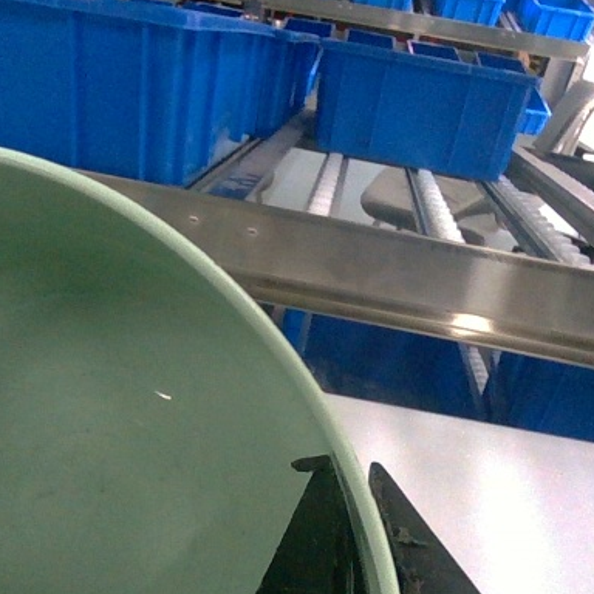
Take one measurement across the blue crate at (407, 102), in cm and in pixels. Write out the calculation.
Physical span: about 32.1 cm
Opposite edges: (320, 86), (517, 124)
Apparent span = sqrt((517 - 320)^2 + (124 - 86)^2) = 201 px
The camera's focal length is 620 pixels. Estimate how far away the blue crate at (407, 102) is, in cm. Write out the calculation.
Distance = focal length * physical span / apparent span = 620 * 32.1 / 201 = 99.0 cm
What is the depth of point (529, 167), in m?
1.159
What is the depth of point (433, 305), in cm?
61.6
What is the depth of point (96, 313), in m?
0.106
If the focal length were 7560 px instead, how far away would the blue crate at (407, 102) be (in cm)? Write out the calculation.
Distance = focal length * physical span / apparent span = 7560 * 32.1 / 201 = 1207.3 cm
